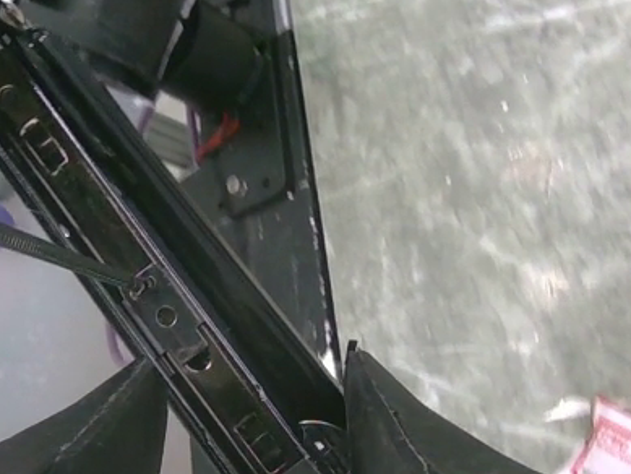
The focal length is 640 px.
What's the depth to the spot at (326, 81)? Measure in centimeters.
40.4 cm
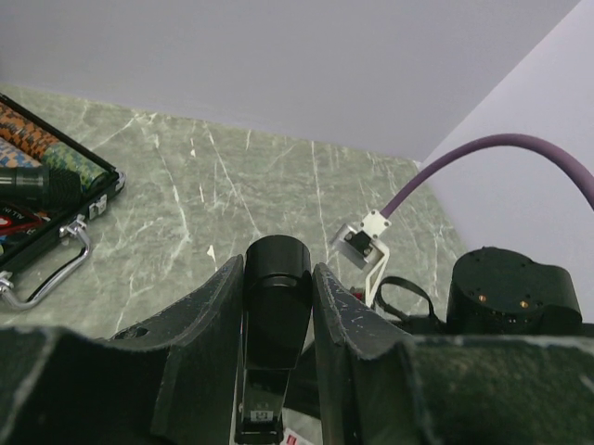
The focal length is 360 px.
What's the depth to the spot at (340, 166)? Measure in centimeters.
79.2 cm
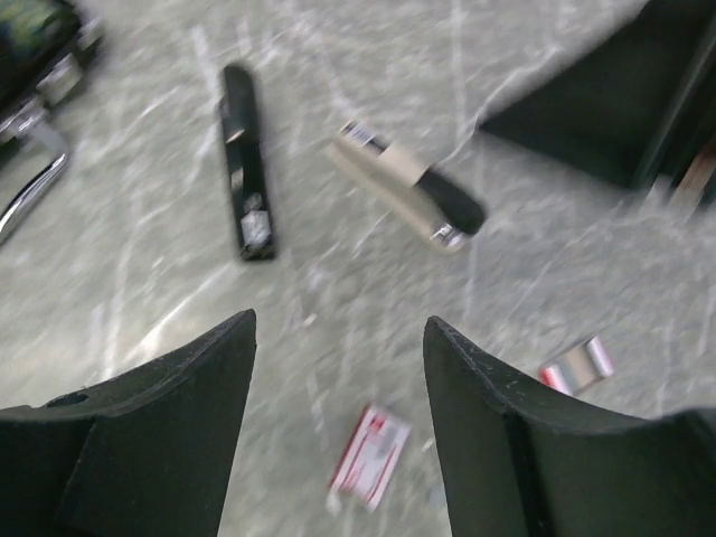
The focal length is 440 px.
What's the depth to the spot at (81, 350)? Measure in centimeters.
31.4 cm
